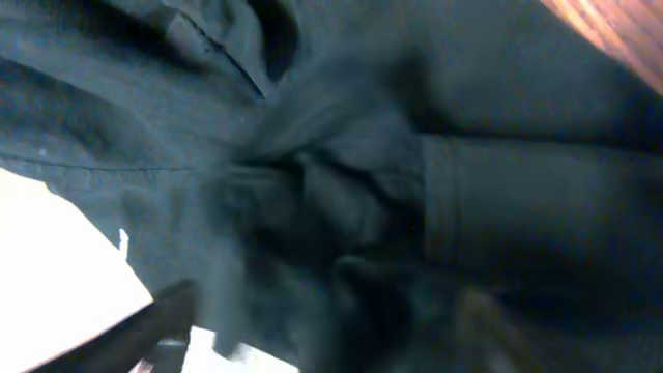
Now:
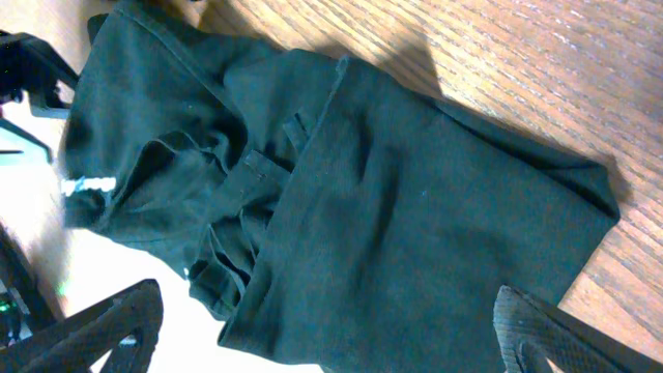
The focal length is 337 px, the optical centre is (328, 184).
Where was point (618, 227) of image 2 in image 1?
out of view
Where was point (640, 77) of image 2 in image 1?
out of view
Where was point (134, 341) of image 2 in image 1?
on the gripper
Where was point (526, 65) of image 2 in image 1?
out of view
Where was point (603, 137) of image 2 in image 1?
out of view
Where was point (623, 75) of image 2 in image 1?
out of view
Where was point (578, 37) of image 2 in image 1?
out of view
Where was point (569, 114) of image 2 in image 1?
out of view
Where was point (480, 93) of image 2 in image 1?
out of view
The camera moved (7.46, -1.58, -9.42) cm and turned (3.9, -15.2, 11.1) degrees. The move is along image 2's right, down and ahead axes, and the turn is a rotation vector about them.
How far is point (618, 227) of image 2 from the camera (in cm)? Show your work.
In image 1: out of view, so can't triangulate
Depth ≈ 16.8 cm
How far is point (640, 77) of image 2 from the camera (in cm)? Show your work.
In image 1: out of view, so can't triangulate
Depth ≈ 16.1 cm
